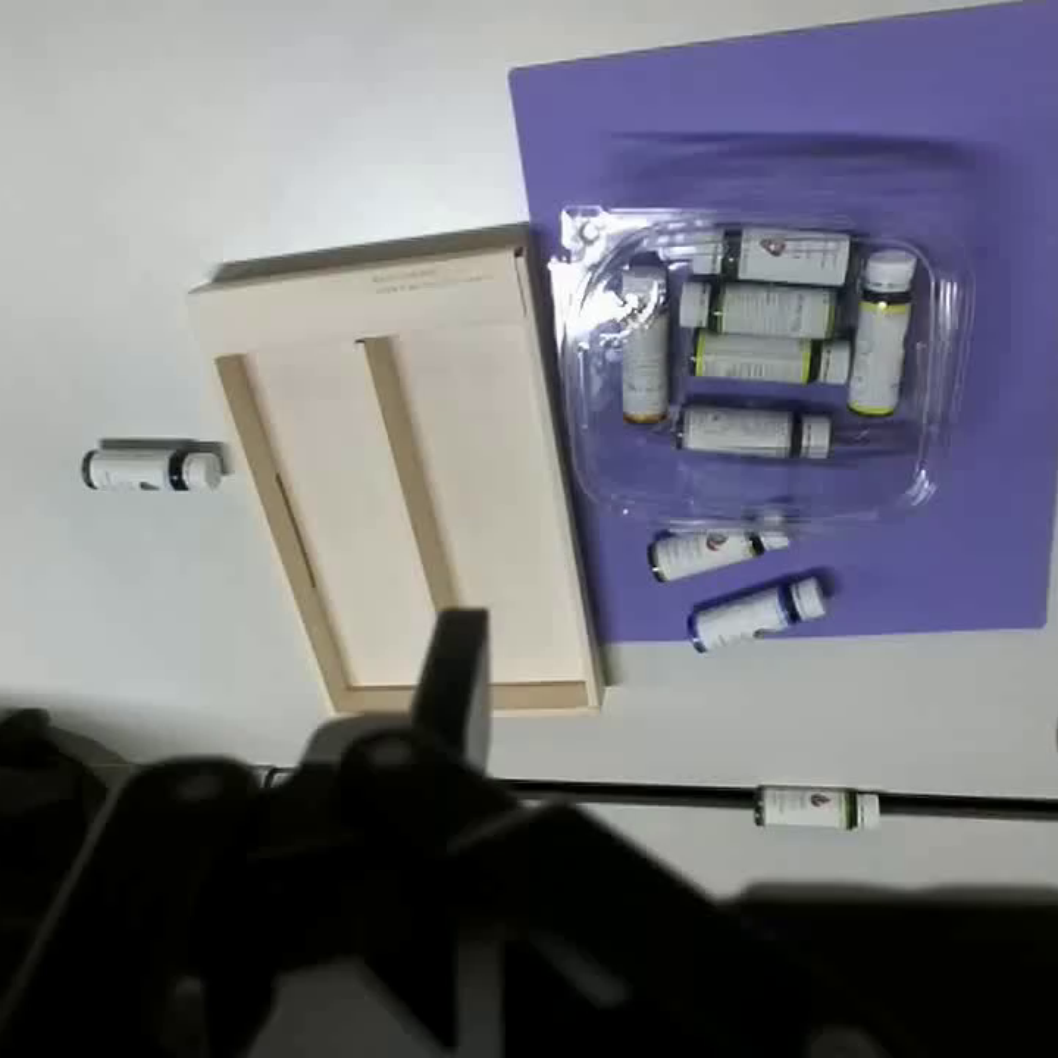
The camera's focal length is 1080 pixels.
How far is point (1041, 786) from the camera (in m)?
0.675
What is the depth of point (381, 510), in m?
0.640
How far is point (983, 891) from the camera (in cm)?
72.5
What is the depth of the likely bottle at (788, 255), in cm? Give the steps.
Physical size ~ 7.0 cm
Edge pixels: (702, 250), (850, 260)
Size in pixels = sqrt((850 - 702)**2 + (260 - 250)**2) = 148 px
Distance = focal length * physical size / size in pixels = 1080 * 7.0 / 148 = 51.1 cm
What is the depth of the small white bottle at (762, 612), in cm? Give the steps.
Physical size ~ 8.0 cm
Edge pixels: (689, 635), (822, 594)
Size in pixels = sqrt((822 - 689)**2 + (635 - 594)**2) = 139 px
Distance = focal length * physical size / size in pixels = 1080 * 8.0 / 139 = 62.2 cm
